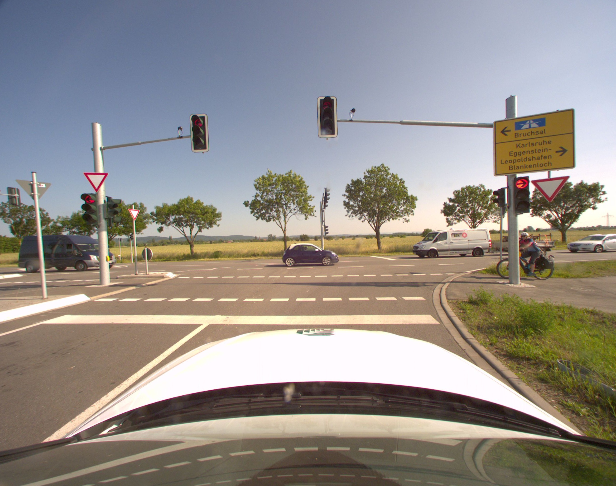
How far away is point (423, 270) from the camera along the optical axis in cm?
1111

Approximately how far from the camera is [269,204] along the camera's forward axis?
1426 inches

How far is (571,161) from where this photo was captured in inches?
272

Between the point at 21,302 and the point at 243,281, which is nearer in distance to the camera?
the point at 21,302

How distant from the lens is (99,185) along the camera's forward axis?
8668 mm

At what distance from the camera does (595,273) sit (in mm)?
9958

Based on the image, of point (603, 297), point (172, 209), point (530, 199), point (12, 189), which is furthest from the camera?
point (530, 199)

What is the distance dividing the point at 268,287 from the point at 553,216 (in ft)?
164

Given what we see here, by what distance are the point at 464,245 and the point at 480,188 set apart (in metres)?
19.9

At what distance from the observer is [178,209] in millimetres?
33701

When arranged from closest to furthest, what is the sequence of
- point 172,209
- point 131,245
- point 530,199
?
point 131,245 → point 172,209 → point 530,199

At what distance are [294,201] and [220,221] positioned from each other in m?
12.8

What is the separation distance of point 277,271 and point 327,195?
986 cm

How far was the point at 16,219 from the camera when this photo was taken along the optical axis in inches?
1442

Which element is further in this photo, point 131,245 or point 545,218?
point 545,218

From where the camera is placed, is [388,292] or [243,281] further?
[243,281]

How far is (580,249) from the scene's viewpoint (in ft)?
63.5

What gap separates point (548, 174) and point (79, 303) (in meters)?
14.2

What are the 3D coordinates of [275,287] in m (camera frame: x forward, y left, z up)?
(7.65, 1.21, -1.52)

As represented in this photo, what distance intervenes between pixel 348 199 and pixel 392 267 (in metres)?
26.5

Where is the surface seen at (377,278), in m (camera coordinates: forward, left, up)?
(8.90, -2.52, -1.41)

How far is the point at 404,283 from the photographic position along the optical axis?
7.74 metres

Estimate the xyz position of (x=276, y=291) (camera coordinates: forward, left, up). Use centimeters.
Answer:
(717, 110, -153)
